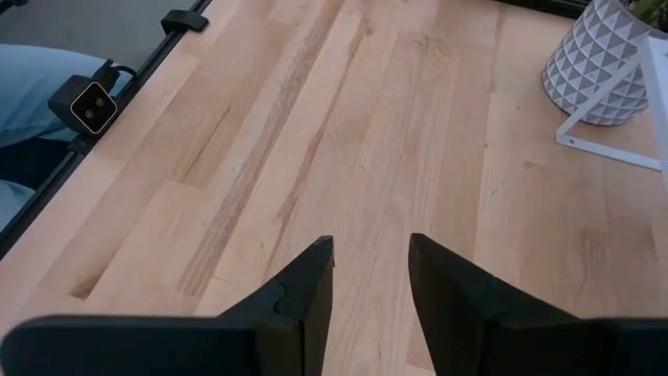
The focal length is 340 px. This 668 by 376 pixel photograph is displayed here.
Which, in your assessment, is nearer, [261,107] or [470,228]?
[470,228]

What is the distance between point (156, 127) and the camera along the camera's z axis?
1.251 feet

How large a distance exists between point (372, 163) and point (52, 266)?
1.054ft

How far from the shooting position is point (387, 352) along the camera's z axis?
28.7 centimetres

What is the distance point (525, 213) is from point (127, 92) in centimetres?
47.3

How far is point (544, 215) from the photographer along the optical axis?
1.182ft

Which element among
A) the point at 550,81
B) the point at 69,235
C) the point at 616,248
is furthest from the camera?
the point at 550,81

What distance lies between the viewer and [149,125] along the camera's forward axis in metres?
0.38

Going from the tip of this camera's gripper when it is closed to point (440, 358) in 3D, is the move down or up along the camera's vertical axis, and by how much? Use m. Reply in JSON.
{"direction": "down", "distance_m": 0.022}

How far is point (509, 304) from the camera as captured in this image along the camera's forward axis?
0.06 m

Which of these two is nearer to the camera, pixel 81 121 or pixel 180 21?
pixel 81 121

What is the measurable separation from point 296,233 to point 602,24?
1.287 ft

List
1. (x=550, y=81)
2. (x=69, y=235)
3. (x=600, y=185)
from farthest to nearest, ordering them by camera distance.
(x=550, y=81) > (x=600, y=185) > (x=69, y=235)

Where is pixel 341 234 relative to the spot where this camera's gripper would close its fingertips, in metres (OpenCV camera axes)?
(-0.004, 0.025, 0.227)

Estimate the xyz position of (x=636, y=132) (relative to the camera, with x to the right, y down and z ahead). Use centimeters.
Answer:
(38.2, -7.4, 42.5)

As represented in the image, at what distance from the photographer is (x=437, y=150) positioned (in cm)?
39.2

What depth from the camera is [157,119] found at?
0.39 metres

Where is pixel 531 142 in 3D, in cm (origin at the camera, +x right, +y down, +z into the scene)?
(23.8, -5.8, 40.8)

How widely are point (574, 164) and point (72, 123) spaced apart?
55.6cm

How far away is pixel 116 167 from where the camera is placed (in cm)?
35.4

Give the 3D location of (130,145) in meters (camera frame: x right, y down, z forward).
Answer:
(-0.224, -0.049, 0.368)

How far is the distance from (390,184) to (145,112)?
0.965 feet

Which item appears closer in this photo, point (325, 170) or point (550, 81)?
point (325, 170)

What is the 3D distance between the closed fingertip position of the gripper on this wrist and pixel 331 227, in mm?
231

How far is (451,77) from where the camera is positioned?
45.1cm

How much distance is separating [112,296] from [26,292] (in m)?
0.07

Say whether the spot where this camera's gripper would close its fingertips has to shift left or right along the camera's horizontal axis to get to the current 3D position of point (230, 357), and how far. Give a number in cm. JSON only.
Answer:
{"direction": "left", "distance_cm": 2.2}
